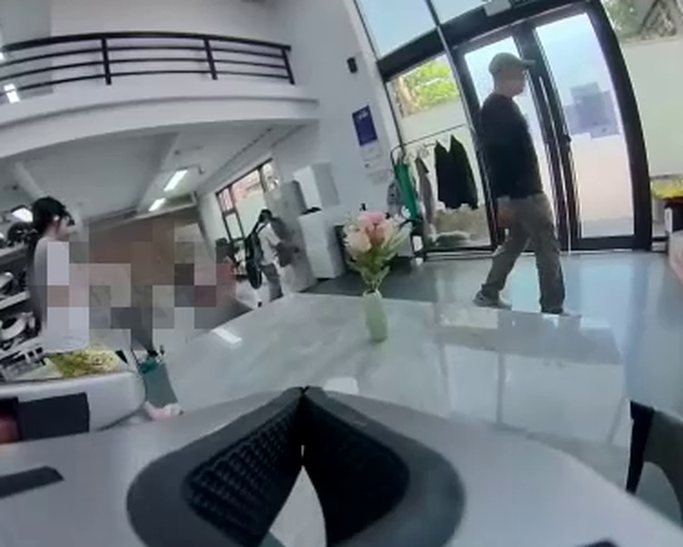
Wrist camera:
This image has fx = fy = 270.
**Question:** Now find how far point 282,149 is from point 324,0.
A. 2.36 m
B. 13.75 m
C. 7.64 m
D. 4.24 m
**Answer:** A. 2.36 m

**Question:** Depth of point 324,0 from the viewer?
A. 0.84 m
B. 1.25 m
C. 2.72 m
D. 1.84 m
**Answer:** C. 2.72 m

**Question:** Who is nearer to the camera, point 88,164 or point 298,278?
A. point 298,278
B. point 88,164
**Answer:** B. point 88,164

**Question:** Measure how far point 137,131 and point 302,189 are from each other.
A. 1.15 m
B. 2.33 m
C. 1.63 m
D. 3.32 m
**Answer:** B. 2.33 m

**Question:** For point 302,189 and point 137,131, which is farther from the camera?
A. point 137,131
B. point 302,189
**Answer:** B. point 302,189

**Question:** Camera-to-point 149,168 range?
A. 6.09 m
B. 17.11 m
C. 10.21 m
D. 3.64 m
**Answer:** D. 3.64 m

**Question:** How far does the camera sit from point 282,149?
A. 4.25 m
B. 1.55 m
C. 7.05 m
D. 2.57 m
**Answer:** A. 4.25 m

**Question:** Straight-line distance, point 88,164 to point 149,168?
A. 0.35 m
B. 2.19 m
C. 0.64 m
D. 1.19 m
**Answer:** D. 1.19 m

